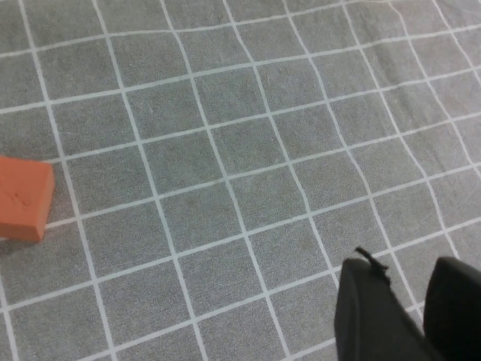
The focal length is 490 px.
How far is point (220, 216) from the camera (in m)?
0.31
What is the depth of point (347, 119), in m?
0.37
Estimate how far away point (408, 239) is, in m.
0.34
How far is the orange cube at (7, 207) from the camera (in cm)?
27.0
